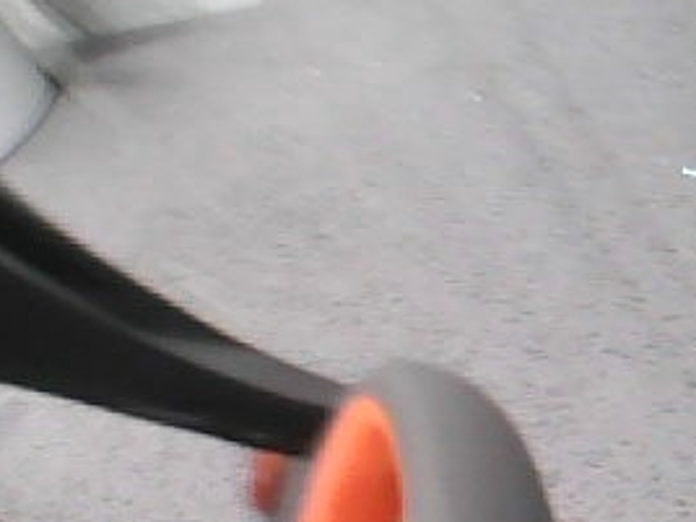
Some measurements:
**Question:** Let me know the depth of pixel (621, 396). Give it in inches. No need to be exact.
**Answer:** 19 inches

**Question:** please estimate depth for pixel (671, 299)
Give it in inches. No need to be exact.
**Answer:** 20 inches

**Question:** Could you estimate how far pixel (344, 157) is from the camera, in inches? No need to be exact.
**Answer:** 30 inches

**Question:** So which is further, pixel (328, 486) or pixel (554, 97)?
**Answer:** pixel (554, 97)

